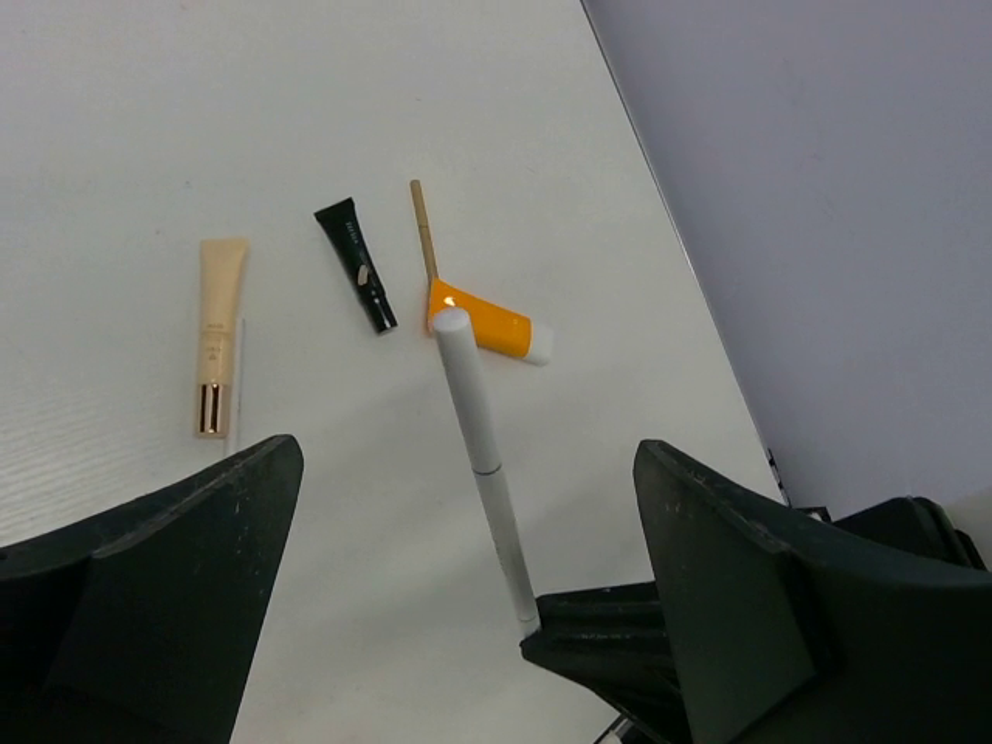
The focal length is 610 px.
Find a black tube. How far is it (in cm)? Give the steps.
Position in the image: (338, 220)
Opposite edges: (333, 206), (387, 331)
Apparent size = √((387 - 333)² + (331 - 206)²) = 136 px
Real size ≈ 9.5 cm
Distance from the camera = focal length × real size / apparent size = 610 × 9.5 / 136 = 42.6 cm
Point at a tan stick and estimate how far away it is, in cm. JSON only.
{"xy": [414, 185], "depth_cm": 47.7}
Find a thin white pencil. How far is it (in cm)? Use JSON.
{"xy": [512, 558], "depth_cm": 15.7}
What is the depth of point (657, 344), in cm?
60.7
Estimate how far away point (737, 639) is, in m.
0.089
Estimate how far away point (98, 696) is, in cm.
7.4
